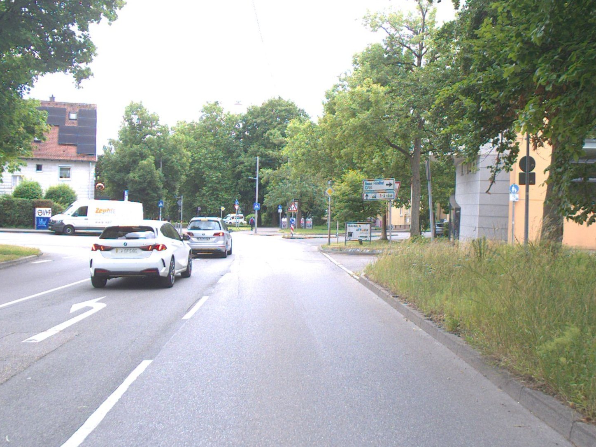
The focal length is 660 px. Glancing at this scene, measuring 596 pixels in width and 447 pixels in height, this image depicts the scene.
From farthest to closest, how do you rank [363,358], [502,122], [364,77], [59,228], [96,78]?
1. [59,228]
2. [364,77]
3. [96,78]
4. [502,122]
5. [363,358]

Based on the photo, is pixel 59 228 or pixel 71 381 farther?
pixel 59 228

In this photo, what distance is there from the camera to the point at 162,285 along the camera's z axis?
14.5 metres

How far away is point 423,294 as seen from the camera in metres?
11.5

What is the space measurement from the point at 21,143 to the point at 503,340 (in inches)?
800

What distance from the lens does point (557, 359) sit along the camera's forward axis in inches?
203

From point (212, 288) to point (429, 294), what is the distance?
19.4 feet

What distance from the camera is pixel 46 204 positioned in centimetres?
5137

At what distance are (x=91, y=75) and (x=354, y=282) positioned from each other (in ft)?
36.3

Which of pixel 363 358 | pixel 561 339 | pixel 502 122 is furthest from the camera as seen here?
pixel 502 122

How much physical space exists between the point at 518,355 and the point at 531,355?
0.14 m

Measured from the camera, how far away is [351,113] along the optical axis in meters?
29.4

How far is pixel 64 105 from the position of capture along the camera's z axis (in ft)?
220

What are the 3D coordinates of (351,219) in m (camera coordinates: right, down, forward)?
(2.85, -0.22, 35.39)

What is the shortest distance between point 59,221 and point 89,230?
2.10m

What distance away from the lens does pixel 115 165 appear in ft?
231

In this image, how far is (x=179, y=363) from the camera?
7171mm

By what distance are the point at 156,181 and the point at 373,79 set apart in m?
43.0

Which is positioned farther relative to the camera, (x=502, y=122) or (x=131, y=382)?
(x=502, y=122)

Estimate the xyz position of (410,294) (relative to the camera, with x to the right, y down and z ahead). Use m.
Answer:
(2.01, 1.21, 11.92)

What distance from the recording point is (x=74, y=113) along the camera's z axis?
6674cm

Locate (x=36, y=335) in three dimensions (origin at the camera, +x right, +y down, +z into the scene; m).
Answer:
(-3.54, 1.44, 9.00)

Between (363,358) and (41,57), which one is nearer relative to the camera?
(363,358)
